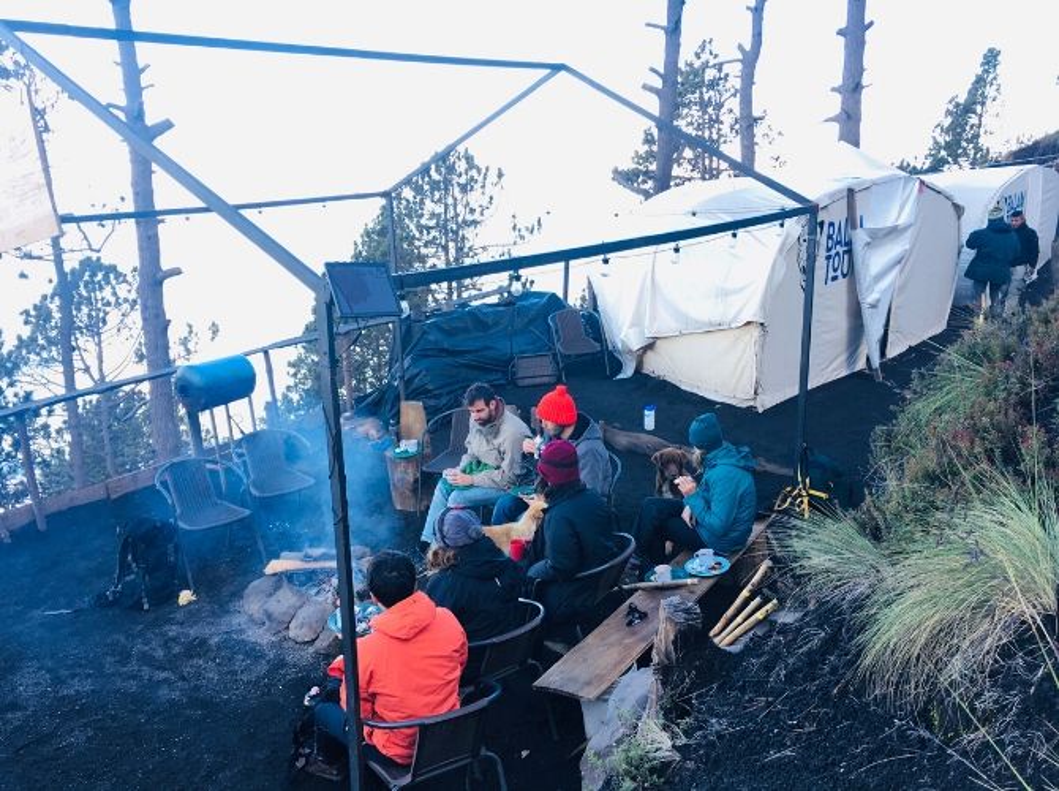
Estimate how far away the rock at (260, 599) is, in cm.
577.3
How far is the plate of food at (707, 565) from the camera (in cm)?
476.2
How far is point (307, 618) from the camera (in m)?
5.344
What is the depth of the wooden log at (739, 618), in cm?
400.4
